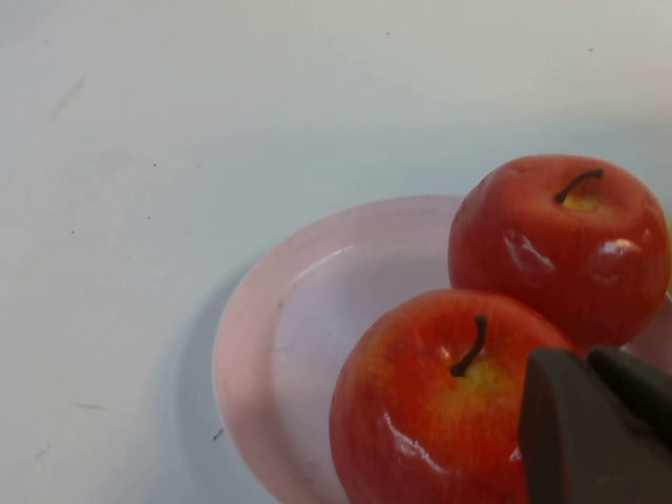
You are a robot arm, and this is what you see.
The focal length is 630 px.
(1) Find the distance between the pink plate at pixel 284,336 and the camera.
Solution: 28.9 cm
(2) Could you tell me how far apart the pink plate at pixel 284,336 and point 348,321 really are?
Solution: 3.0 cm
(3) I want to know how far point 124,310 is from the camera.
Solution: 31.6 cm
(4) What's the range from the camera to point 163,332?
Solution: 30.3 cm
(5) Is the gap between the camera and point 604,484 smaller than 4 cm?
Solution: no
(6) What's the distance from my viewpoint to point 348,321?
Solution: 29.3 cm
